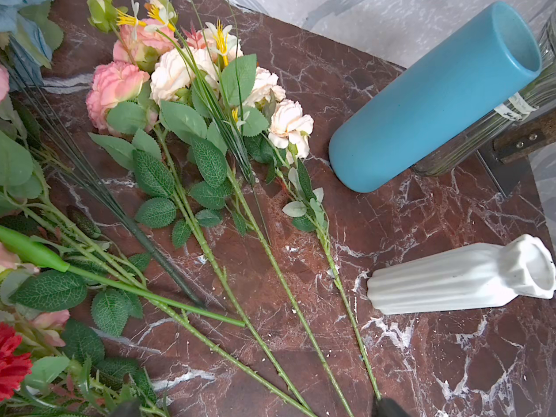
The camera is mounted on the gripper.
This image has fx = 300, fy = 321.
If fog creeps into the image from the top edge, which of the blue vase at column 486, row 61 or the white ribbed vase at column 475, row 276 is swallowed first?
1: the white ribbed vase
2: the blue vase
2: the blue vase

Cropping away the half of the image without the blue vase at column 486, row 61, which half would be kept, left or right?
1: right
2: left
1: right

With the picture turned half a revolution, where would the gripper lie relative to the white ribbed vase at column 475, row 276, right or left?
1: right
2: left
1: right

